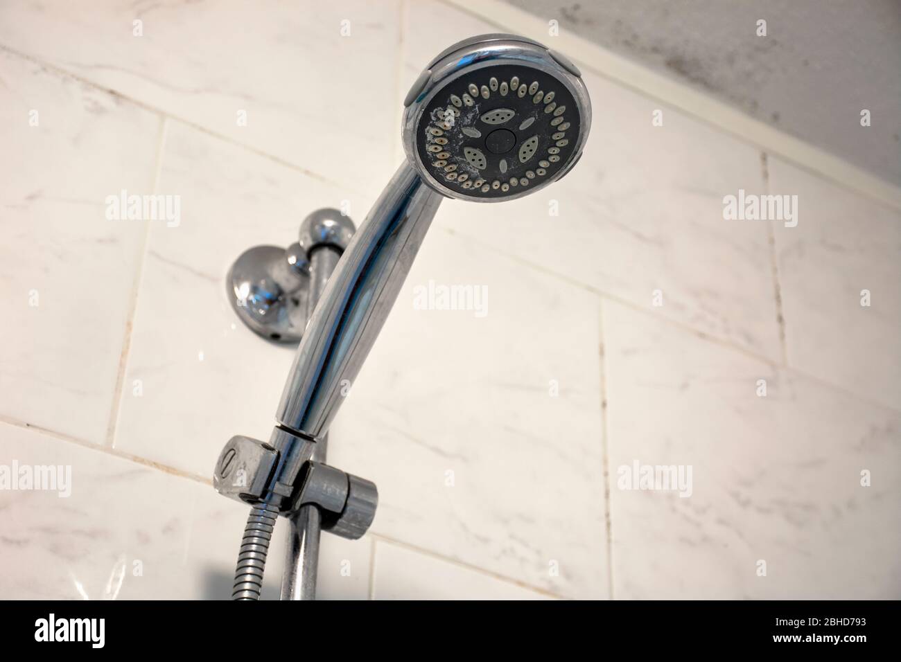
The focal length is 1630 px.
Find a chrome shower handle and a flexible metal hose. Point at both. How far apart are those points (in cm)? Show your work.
Chrome shower handle: pixel (357, 305), depth: about 73.8 cm
Flexible metal hose: pixel (254, 552), depth: about 73.0 cm
Gap across the image: about 12.0 cm
Depth gap = 73.8 - 73.0 = 0.8 cm
Total distance = sqrt(gap across the image^2 + depth gap^2) = sqrt(12.0^2 + 0.8^2) = 12.0 cm
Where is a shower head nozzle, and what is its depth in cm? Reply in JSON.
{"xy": [496, 119], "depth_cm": 67.4}
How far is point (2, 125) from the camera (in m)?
0.904
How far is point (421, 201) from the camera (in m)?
0.728
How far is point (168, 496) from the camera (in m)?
0.850
